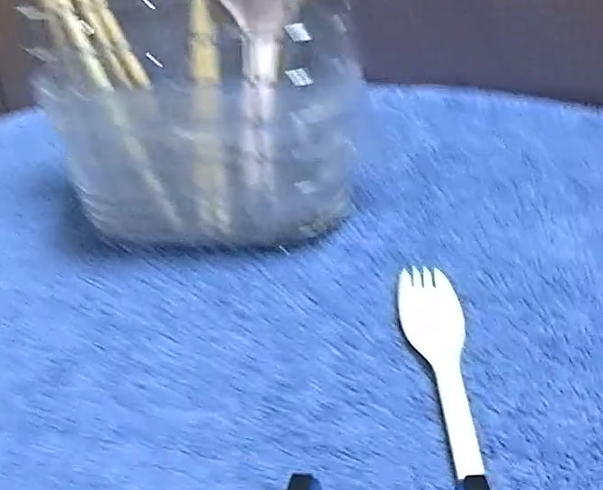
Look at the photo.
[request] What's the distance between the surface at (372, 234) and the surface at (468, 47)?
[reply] 7.2 inches
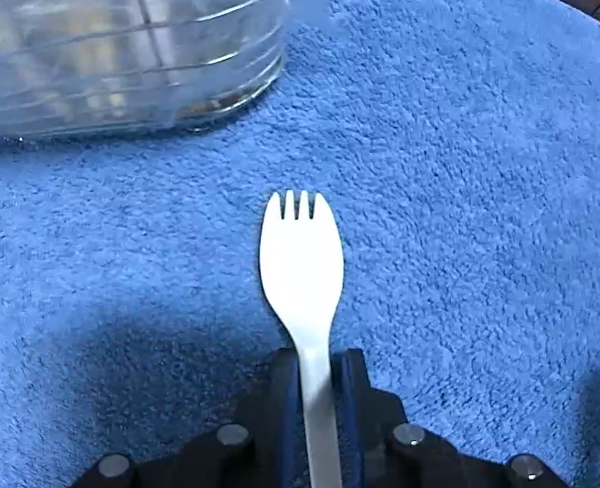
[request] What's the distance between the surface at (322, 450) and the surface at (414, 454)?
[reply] 1.9 inches
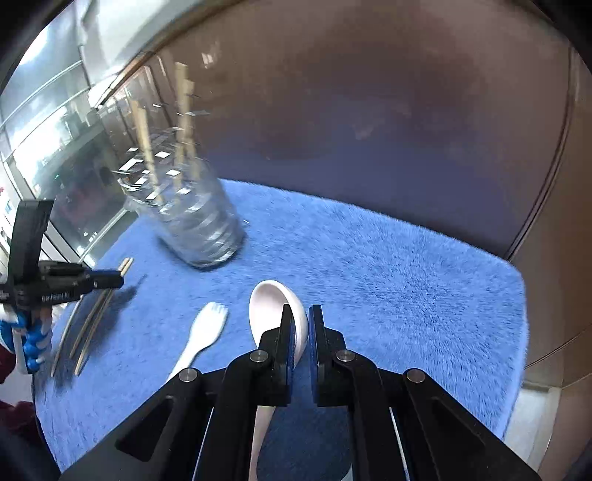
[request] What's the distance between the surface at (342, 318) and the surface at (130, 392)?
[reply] 8.6 inches
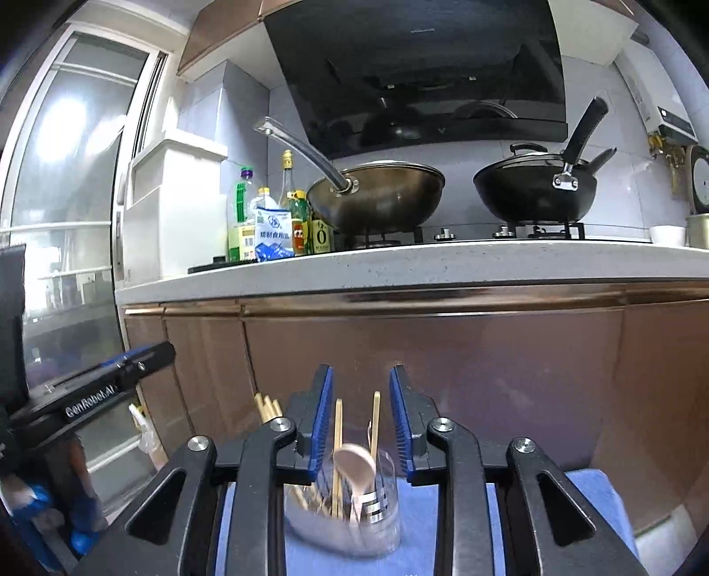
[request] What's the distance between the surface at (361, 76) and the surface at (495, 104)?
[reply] 16.3 inches
